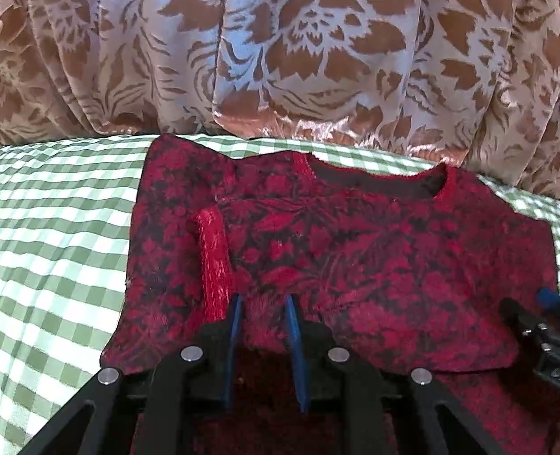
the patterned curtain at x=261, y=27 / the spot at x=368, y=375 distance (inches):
12.3
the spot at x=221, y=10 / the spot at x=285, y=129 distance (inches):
6.9
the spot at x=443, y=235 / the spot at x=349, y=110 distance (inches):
9.4
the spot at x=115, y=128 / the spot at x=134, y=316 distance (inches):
12.4
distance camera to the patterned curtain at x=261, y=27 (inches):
9.4
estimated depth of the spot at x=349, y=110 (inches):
12.9
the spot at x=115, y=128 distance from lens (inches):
12.3
